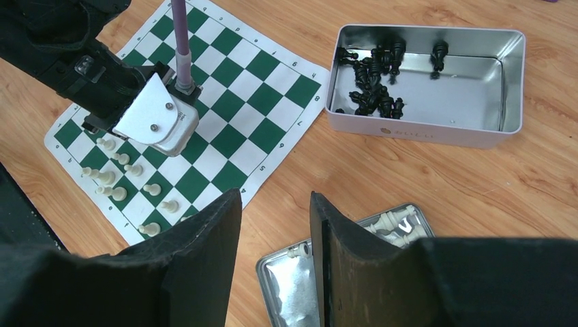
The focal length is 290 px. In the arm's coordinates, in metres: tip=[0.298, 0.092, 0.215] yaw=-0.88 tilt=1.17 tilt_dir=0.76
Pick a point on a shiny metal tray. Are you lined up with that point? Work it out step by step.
Shiny metal tray: pixel (285, 275)
Where the gripper would land, going straight down: (311, 226)
Offset right in the image ≈ -0.030 m
Offset up in the image ≈ -0.054 m
Image right, in the arm's axes = (cos(yaw), sin(yaw)) = (cos(-0.88), sin(-0.88)) = (0.637, -0.771)
Image up, in the arm's axes = (-sin(yaw), cos(yaw)) = (0.771, 0.637)
Move = offset right · image right + offset up · image up = -0.030 · (0.637, -0.771) + (-0.054) · (0.771, 0.637) = (-0.061, -0.011) m
Goal = tip + move = (0.298, 0.092) + (-0.061, -0.011) = (0.237, 0.081) m
Length of the move = √((-0.061)² + (-0.011)²) = 0.062 m
Lined up (within 0.02 m)? 0.062 ≥ 0.02, so no
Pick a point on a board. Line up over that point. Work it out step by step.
Board: pixel (262, 99)
Where the gripper would land, going straight down: (311, 226)
Offset right in the image ≈ -0.062 m
Offset up in the image ≈ 0.168 m
Image right, in the arm's axes = (cos(yaw), sin(yaw)) = (cos(-0.88), sin(-0.88)) = (0.637, -0.771)
Image up, in the arm's axes = (-sin(yaw), cos(yaw)) = (0.771, 0.637)
Move = offset right · image right + offset up · image up = -0.062 · (0.637, -0.771) + 0.168 · (0.771, 0.637) = (0.090, 0.155) m
Goal = tip + move = (0.298, 0.092) + (0.090, 0.155) = (0.388, 0.247) m
Length of the move = √(0.090² + 0.155²) = 0.179 m
Lined up before moving (within 0.02 m)? 0.179 ≥ 0.02, so no
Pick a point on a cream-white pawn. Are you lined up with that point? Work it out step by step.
Cream-white pawn: pixel (107, 191)
Where the gripper would land, going straight down: (311, 226)
Offset right in the image ≈ -0.278 m
Offset up in the image ≈ 0.051 m
Image right, in the arm's axes = (cos(yaw), sin(yaw)) = (cos(-0.88), sin(-0.88)) = (0.637, -0.771)
Image up, in the arm's axes = (-sin(yaw), cos(yaw)) = (0.771, 0.637)
Move = offset right · image right + offset up · image up = -0.278 · (0.637, -0.771) + 0.051 · (0.771, 0.637) = (-0.138, 0.247) m
Goal = tip + move = (0.298, 0.092) + (-0.138, 0.247) = (0.160, 0.339) m
Length of the move = √((-0.138)² + 0.247²) = 0.283 m
Lined up (within 0.02 m)? 0.283 ≥ 0.02, so no
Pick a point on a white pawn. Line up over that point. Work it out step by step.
White pawn: pixel (153, 189)
Where the gripper would land, going straight down: (311, 226)
Offset right in the image ≈ -0.206 m
Offset up in the image ≈ 0.051 m
Image right, in the arm's axes = (cos(yaw), sin(yaw)) = (cos(-0.88), sin(-0.88)) = (0.637, -0.771)
Image up, in the arm's axes = (-sin(yaw), cos(yaw)) = (0.771, 0.637)
Move = offset right · image right + offset up · image up = -0.206 · (0.637, -0.771) + 0.051 · (0.771, 0.637) = (-0.092, 0.191) m
Goal = tip + move = (0.298, 0.092) + (-0.092, 0.191) = (0.206, 0.283) m
Length of the move = √((-0.092)² + 0.191²) = 0.212 m
Lined up before moving (within 0.02 m)? 0.212 ≥ 0.02, so no
